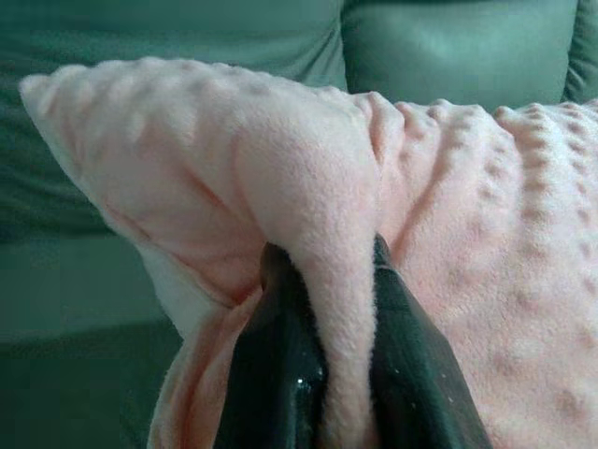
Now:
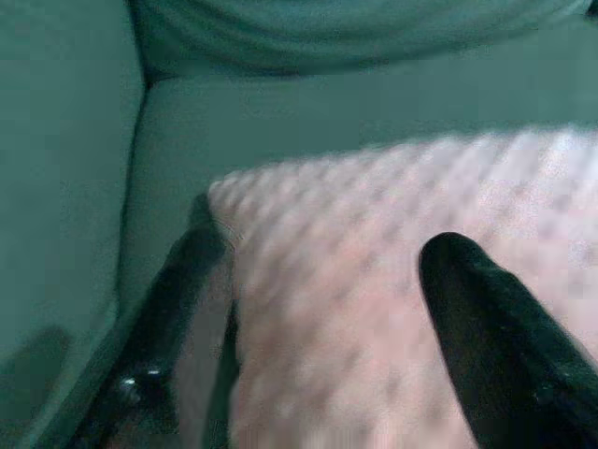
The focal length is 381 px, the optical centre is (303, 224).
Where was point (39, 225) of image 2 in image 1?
out of view
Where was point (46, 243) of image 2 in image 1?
out of view
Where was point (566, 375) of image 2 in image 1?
on the gripper
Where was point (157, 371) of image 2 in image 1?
on the gripper
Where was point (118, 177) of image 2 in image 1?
out of view
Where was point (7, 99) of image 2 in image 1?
out of view
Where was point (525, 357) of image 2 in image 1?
on the gripper
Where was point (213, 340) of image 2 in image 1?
on the gripper
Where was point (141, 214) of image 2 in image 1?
out of view
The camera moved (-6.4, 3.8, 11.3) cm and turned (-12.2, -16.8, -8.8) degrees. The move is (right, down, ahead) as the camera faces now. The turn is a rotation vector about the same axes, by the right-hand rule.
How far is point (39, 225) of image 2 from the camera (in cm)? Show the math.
Same point in image 1: out of view, so can't triangulate
Estimated depth ≈ 20.5 cm
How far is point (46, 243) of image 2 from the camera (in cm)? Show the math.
Same point in image 1: out of view, so can't triangulate
Estimated depth ≈ 20.7 cm
